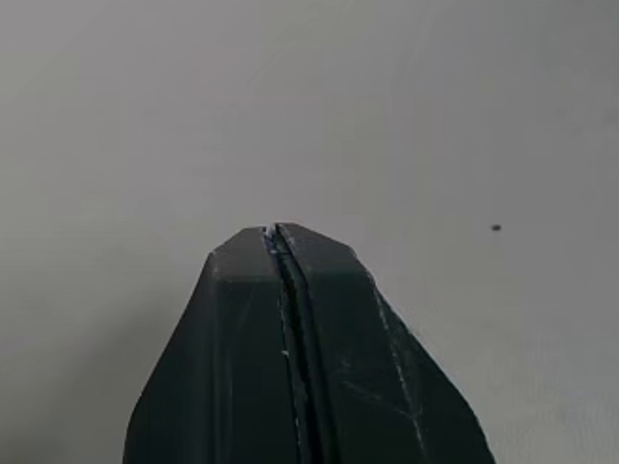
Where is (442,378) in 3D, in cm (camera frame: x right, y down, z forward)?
(1.2, 1.3, 7.1)

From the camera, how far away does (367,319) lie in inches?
2.87

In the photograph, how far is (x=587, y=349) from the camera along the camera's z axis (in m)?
0.151

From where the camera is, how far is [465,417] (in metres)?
0.068

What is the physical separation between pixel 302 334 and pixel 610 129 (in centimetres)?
15.3

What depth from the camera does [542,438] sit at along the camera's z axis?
0.136 m

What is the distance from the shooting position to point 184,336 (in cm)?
7.5

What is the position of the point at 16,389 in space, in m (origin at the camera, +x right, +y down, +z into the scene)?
(-0.049, 0.027, 0.120)

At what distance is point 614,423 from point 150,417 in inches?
4.03

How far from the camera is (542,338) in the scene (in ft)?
0.494

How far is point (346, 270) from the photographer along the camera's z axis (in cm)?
7.9

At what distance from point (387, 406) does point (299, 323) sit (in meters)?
0.012

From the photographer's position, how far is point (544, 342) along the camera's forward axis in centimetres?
15.0

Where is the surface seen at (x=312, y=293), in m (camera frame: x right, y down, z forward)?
(0.000, 0.006, 0.074)

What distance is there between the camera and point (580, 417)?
0.460 feet
